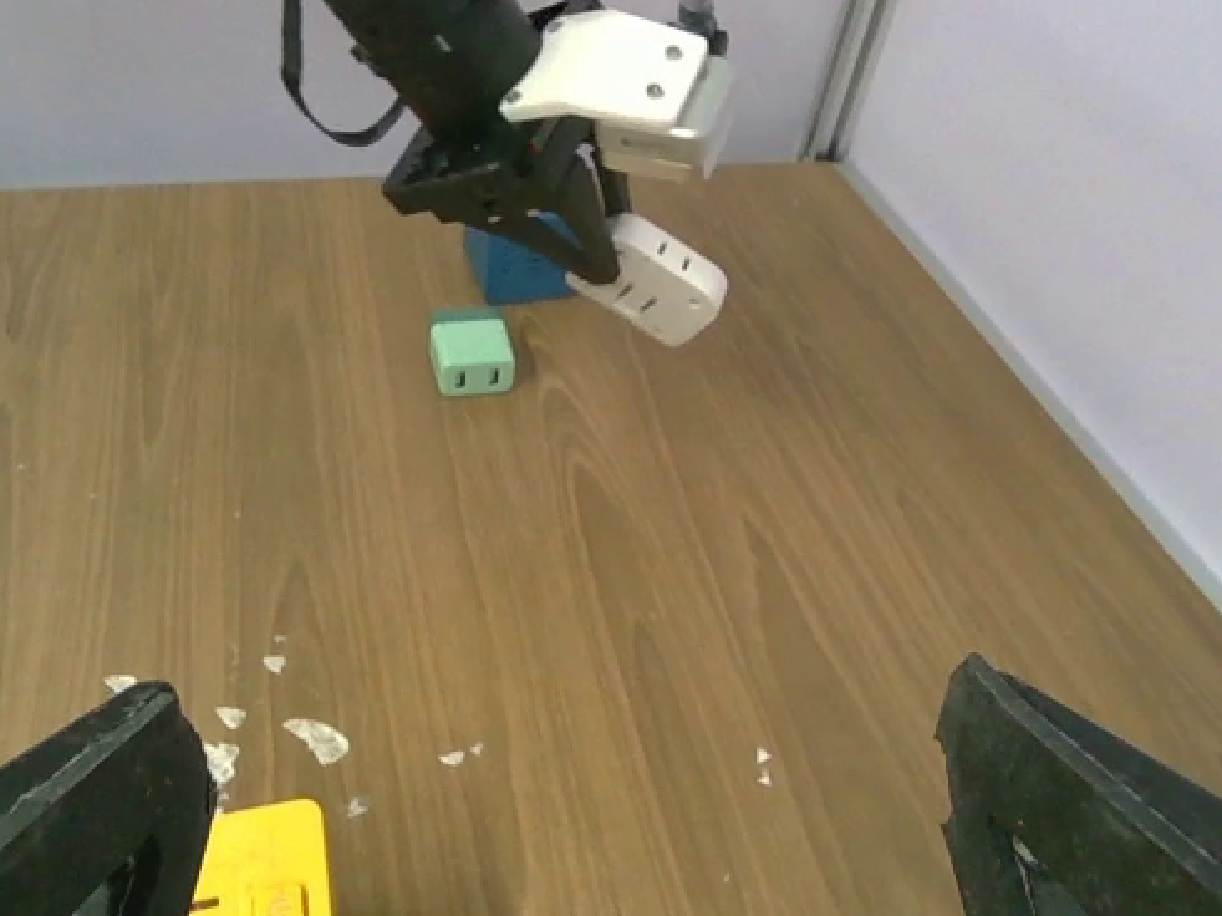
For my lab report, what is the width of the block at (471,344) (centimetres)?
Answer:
~4.2 cm.
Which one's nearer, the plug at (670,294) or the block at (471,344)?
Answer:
The plug.
